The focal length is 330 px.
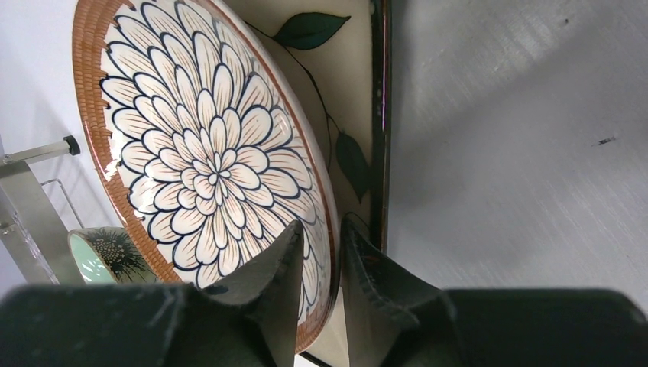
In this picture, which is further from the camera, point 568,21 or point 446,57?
point 446,57

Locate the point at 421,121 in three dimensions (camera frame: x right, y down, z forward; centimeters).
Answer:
(3.8, -2.5, 13.0)

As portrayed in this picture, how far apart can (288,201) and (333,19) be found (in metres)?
0.084

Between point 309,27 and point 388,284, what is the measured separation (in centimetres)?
10.0

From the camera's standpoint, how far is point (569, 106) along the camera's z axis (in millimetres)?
100

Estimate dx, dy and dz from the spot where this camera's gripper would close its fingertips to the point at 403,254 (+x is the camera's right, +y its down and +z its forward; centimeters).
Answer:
(3.9, 1.5, 0.9)

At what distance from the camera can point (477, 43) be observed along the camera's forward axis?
108 millimetres

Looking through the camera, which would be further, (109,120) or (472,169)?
(109,120)

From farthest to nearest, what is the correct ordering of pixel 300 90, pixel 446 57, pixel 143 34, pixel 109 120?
1. pixel 109 120
2. pixel 143 34
3. pixel 300 90
4. pixel 446 57

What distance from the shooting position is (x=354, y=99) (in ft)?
0.416

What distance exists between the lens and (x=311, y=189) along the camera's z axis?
15.1 centimetres

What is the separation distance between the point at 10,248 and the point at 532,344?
844 mm

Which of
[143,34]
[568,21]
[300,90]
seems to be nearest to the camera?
[568,21]

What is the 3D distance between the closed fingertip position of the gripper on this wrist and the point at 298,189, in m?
0.021

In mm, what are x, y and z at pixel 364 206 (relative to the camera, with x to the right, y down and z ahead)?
(17, 8, 140)

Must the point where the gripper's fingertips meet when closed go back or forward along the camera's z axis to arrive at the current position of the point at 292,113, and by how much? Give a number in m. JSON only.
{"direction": "back", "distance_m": 0.037}

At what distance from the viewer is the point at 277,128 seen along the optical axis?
0.490 ft

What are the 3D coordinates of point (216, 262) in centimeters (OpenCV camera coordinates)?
(-7.4, 5.2, 22.4)

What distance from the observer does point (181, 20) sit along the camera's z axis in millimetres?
150

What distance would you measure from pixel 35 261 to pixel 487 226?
79.4cm

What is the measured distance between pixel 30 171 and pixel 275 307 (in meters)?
0.444

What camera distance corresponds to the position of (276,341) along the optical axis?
0.065 metres

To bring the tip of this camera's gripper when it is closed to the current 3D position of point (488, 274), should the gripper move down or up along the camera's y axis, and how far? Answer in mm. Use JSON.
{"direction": "down", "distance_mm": 19}

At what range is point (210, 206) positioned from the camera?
21.1 cm

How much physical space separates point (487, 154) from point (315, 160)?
62 mm

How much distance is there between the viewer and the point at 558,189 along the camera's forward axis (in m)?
0.110

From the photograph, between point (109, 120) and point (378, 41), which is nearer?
point (378, 41)
